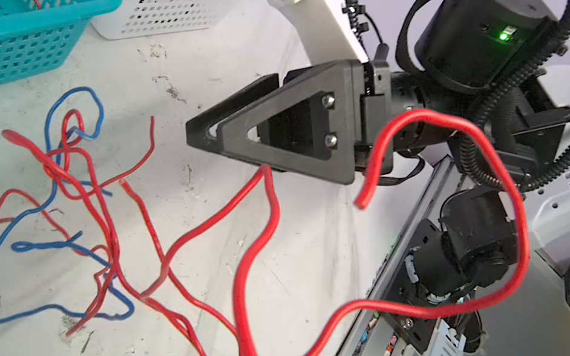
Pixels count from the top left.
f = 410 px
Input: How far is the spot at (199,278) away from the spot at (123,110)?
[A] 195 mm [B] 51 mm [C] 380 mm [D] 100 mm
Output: A
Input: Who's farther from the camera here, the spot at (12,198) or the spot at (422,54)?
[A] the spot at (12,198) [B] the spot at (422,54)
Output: A
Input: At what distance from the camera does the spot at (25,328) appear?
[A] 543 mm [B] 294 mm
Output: B
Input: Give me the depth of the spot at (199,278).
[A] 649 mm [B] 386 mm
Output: B
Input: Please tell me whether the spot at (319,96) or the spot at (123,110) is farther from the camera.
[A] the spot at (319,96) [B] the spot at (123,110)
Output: B
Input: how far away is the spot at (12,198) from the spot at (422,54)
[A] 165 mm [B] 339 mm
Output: B
